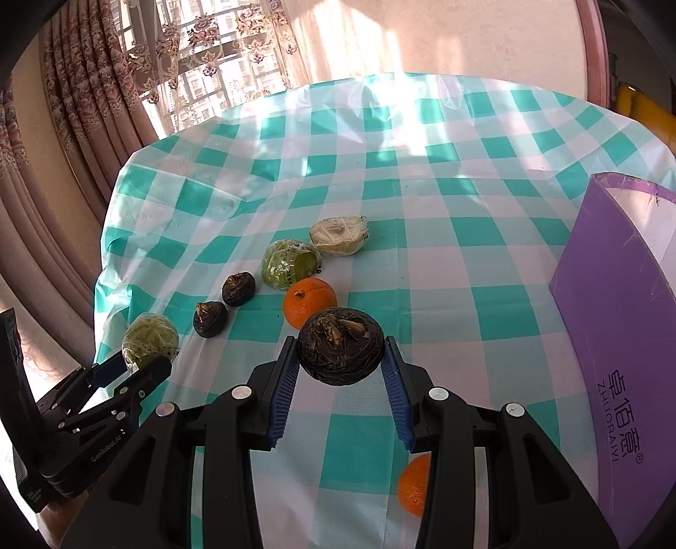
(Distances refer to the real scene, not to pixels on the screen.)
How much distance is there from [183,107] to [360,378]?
133.3 centimetres

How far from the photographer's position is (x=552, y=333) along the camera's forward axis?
0.524 feet

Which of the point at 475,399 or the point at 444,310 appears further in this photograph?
the point at 444,310

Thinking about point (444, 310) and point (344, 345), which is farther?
point (444, 310)

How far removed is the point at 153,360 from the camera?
147 mm

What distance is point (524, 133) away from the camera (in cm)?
34.1

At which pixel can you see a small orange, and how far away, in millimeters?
(416, 485), 99 millimeters

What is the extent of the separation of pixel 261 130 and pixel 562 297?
593 millimetres

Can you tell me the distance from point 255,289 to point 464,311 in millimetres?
207

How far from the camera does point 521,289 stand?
19.7 centimetres

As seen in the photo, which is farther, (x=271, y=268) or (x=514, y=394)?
(x=271, y=268)

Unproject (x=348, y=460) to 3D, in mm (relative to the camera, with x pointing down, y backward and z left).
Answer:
(117, -140, -6)

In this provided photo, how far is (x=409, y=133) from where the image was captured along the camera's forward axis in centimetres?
43.6

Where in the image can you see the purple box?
(621, 320)

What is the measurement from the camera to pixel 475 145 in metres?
0.38

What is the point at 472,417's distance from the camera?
6.8 centimetres

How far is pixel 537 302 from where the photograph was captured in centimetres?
18.3

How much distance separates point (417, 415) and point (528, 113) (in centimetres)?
57.7

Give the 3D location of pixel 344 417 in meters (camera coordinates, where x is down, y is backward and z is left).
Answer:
(0.095, -0.162, -0.003)
